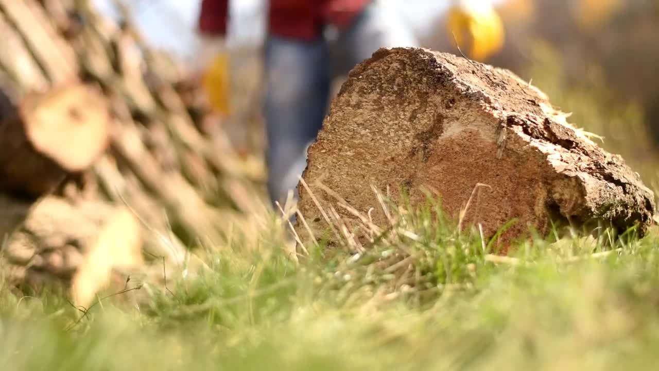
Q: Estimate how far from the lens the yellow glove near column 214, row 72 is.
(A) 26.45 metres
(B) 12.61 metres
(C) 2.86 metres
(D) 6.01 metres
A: C
